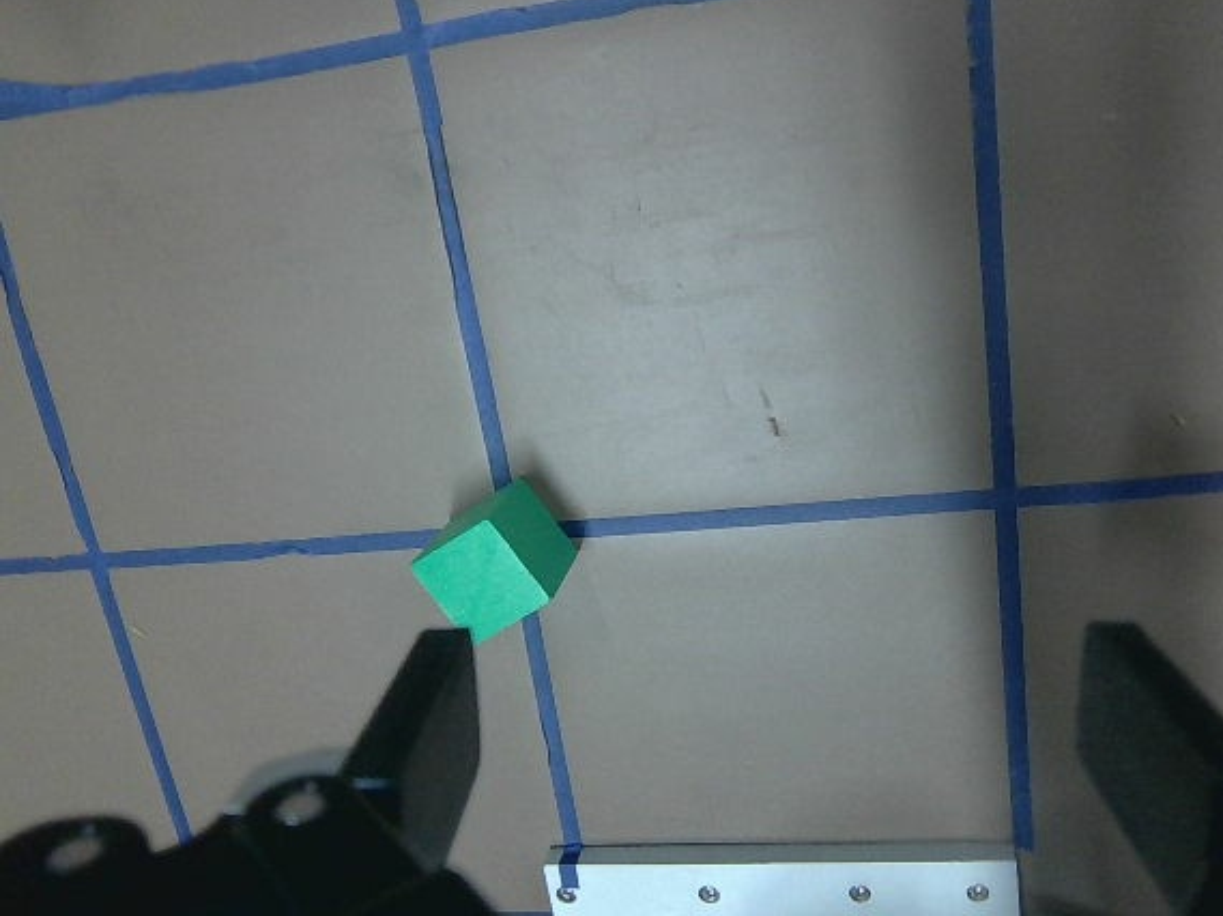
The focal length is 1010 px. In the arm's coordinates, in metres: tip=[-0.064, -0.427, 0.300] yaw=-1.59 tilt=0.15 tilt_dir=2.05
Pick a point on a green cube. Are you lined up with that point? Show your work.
Green cube: pixel (499, 562)
Spot straight below the gripper: (832, 299)
Gap right in the picture: about -0.145 m
Gap up in the picture: about -0.111 m
Picture right, in the arm's axes = (cos(yaw), sin(yaw)) = (cos(-1.59), sin(-1.59)) = (-0.019, -1.000)
Picture up, in the arm's axes = (-sin(yaw), cos(yaw)) = (1.000, -0.019)
Move = gap right * picture right + gap up * picture up = -0.145 * (-0.019, -1.000) + (-0.111) * (1.000, -0.019) = (-0.108, 0.147) m
New position = tip + move = (-0.064, -0.427) + (-0.108, 0.147) = (-0.172, -0.280) m
Distance to move = sqrt((-0.108)^2 + 0.147^2) = 0.182 m
Lined up (within 0.02 m)? 0.182 >= 0.02, so no
